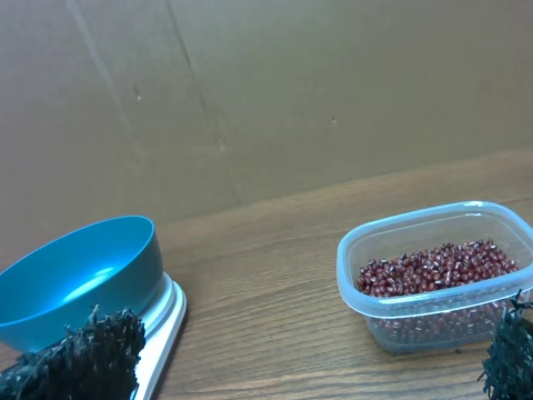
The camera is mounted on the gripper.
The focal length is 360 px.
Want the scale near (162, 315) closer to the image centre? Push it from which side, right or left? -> left
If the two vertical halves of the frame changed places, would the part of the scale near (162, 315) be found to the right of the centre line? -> yes
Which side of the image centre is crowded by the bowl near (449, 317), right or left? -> right
